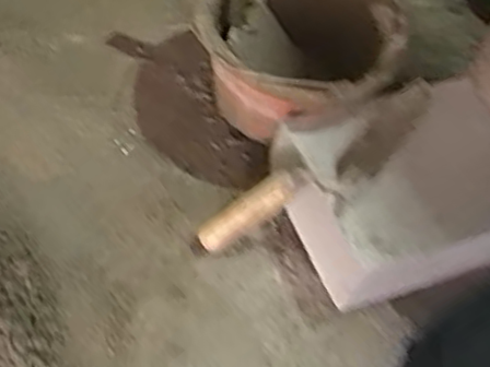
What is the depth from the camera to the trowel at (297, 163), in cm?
77.6
